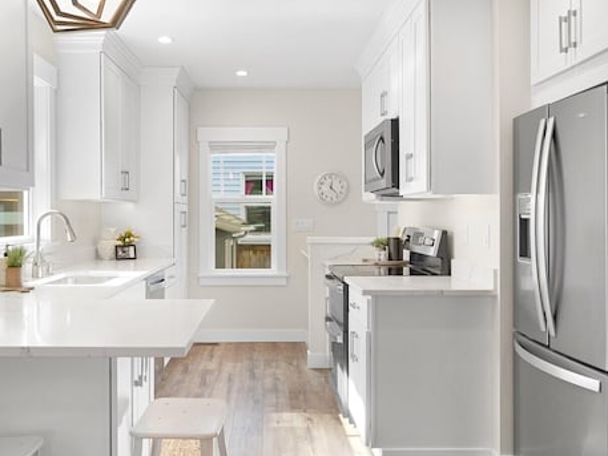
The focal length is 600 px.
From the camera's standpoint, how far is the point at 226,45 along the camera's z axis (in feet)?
14.4

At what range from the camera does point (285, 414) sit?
3.83 meters

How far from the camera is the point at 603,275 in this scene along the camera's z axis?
2.10m

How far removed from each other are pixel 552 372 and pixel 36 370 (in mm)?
1898

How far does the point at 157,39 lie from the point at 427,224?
228 centimetres

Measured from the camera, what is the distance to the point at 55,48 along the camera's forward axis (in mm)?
3839

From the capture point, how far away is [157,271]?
414 centimetres

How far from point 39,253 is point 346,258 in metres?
2.46

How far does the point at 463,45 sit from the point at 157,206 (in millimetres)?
2992

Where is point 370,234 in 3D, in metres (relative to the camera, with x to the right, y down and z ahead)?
(0.67, 0.07, 6.13)

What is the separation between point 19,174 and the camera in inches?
90.0

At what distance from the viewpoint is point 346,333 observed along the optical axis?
357 centimetres

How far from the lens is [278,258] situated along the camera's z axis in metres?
6.06

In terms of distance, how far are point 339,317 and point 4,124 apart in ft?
7.39

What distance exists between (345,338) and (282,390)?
1016 millimetres

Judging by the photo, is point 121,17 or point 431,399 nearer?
point 121,17

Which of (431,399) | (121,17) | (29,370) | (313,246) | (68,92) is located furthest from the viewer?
(313,246)

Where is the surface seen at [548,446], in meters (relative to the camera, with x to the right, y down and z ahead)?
(0.98, 0.88, 2.51)

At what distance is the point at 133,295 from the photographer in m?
3.37

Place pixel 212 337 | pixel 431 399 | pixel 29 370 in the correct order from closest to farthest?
pixel 29 370
pixel 431 399
pixel 212 337

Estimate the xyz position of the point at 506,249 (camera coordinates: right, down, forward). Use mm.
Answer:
(946, 99, 2883)

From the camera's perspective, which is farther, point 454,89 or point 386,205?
point 386,205

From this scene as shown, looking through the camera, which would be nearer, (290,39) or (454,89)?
(454,89)
